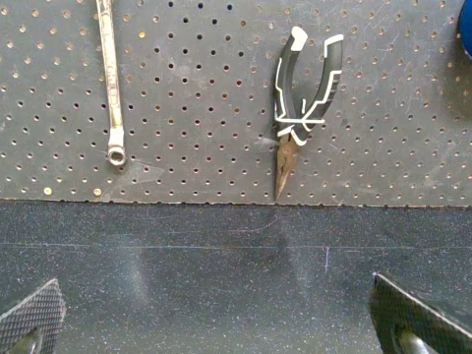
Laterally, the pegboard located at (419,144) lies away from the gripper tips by 20.9cm to the right.
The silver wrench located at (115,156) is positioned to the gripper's left.
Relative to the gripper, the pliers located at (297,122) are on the right.
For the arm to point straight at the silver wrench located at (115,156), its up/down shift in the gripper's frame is 5.1cm down.
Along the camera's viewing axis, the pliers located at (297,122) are 28.3cm out.
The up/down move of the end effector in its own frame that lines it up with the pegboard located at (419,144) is 4.5cm down.
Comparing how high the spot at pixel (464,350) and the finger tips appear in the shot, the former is lower.
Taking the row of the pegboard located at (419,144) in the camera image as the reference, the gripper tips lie below it.
